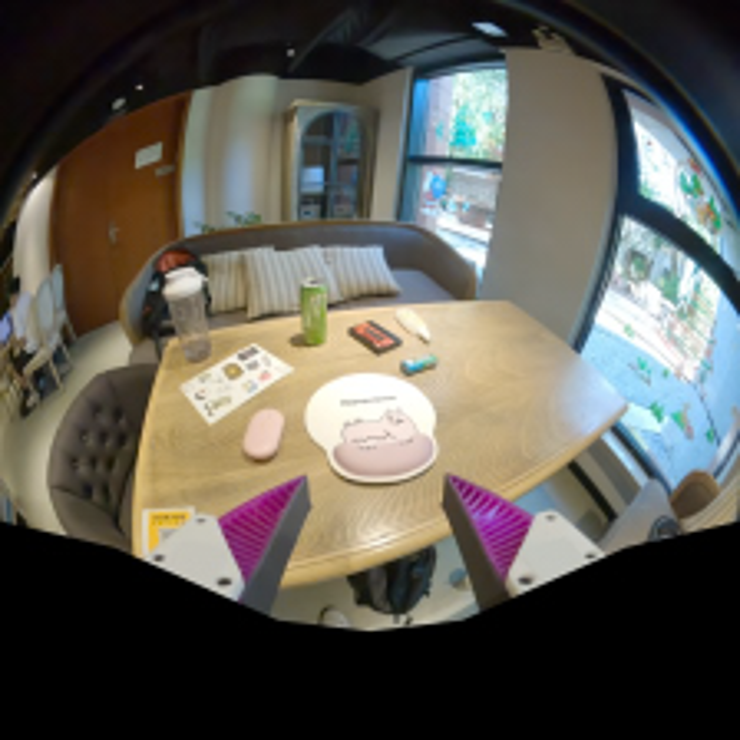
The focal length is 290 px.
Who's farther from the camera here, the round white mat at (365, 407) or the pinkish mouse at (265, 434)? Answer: The round white mat.
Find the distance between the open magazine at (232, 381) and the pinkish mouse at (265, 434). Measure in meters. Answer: Approx. 0.19 meters.
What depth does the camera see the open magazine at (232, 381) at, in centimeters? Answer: Approx. 55 centimeters.
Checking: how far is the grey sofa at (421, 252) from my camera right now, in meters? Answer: Approx. 1.74 meters.
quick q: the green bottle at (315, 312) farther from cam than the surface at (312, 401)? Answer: Yes.
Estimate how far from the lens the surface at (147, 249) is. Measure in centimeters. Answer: Approx. 216 centimeters.
